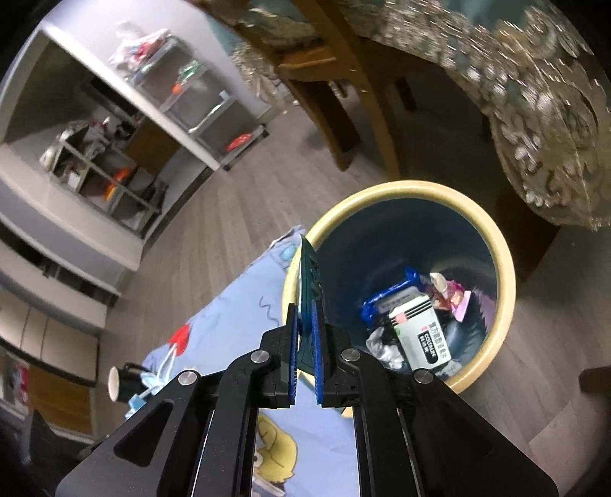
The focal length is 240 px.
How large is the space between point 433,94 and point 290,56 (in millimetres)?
634

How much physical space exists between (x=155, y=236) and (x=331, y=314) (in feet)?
6.089

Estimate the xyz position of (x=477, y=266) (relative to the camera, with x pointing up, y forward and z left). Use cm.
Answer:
(-1.6, 23.1, -20.9)

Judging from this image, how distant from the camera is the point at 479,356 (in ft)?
0.475

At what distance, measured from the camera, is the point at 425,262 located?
35.8cm

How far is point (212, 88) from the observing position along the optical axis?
41.20 inches

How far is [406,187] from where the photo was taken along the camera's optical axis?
0.259m

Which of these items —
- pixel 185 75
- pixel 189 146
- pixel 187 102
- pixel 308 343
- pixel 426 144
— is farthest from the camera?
pixel 189 146

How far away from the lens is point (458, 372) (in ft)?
0.506

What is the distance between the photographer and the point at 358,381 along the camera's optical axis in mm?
68

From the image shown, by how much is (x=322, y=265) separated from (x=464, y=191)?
440 mm

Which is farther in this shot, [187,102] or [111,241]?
[111,241]

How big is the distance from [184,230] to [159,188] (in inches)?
48.23

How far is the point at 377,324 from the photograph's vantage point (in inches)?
15.15

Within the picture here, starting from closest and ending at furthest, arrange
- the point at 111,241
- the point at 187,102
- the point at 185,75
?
the point at 185,75 → the point at 187,102 → the point at 111,241

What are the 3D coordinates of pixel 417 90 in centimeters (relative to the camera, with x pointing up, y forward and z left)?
(68.5, 73.4, -46.8)

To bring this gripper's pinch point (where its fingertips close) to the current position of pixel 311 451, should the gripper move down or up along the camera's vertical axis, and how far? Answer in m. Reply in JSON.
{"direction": "down", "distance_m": 0.193}

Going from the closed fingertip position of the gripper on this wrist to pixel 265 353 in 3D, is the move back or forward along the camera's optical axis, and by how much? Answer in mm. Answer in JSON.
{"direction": "back", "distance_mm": 50}

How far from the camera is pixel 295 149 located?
977mm

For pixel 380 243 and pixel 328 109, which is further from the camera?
pixel 328 109

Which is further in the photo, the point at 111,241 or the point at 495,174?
the point at 111,241

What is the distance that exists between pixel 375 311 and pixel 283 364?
35.2 centimetres

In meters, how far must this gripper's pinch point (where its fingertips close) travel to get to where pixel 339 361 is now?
0.054

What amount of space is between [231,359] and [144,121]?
3.485 m

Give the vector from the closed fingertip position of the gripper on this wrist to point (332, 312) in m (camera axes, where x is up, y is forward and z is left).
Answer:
(-0.054, 0.222, -0.040)

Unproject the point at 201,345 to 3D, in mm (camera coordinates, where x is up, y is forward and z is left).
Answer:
(-172, 380, 194)

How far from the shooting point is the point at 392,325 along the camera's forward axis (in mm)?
363
